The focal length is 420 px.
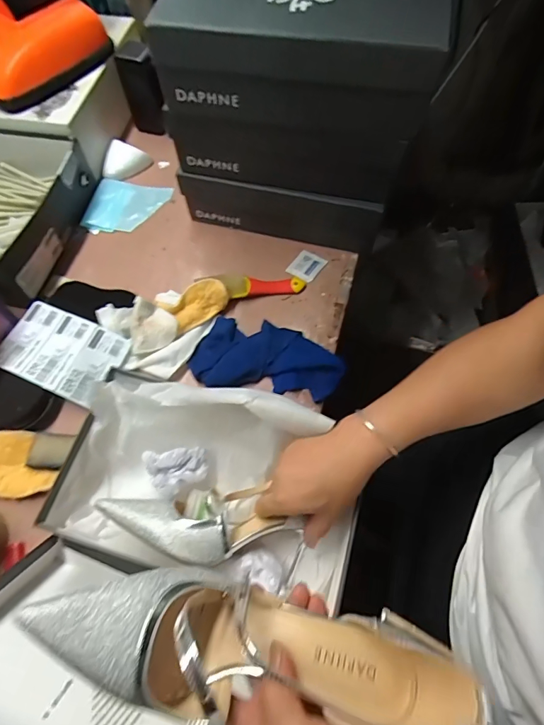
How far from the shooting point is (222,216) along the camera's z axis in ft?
2.113

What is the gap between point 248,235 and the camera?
64.5 centimetres

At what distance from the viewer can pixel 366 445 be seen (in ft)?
1.216

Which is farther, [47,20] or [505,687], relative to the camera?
[47,20]

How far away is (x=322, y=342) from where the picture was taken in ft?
1.883

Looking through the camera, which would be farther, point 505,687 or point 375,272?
point 375,272

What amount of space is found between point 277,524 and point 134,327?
0.314 meters

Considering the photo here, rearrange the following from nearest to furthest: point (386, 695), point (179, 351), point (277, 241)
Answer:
1. point (386, 695)
2. point (179, 351)
3. point (277, 241)

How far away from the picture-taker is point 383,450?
370 mm

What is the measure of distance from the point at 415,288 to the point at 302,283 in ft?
1.861

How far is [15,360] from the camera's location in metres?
0.529

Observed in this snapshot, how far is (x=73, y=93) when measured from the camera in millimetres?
642

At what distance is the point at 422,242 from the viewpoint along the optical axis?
1.028m

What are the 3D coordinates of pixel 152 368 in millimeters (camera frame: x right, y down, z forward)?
(-160, 8, 557)

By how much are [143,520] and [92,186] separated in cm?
53.4

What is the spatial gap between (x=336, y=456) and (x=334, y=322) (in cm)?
25.4

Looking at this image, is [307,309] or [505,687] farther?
[307,309]

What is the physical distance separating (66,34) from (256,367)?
57.8 cm

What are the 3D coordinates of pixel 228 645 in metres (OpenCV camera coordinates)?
(-0.029, 0.187, 0.278)

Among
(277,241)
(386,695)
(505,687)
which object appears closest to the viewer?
(386,695)

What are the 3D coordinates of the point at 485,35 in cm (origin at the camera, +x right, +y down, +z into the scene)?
(36.4, -55.7, 71.4)

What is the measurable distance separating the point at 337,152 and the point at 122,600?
54.0 centimetres

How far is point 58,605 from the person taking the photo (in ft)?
0.804
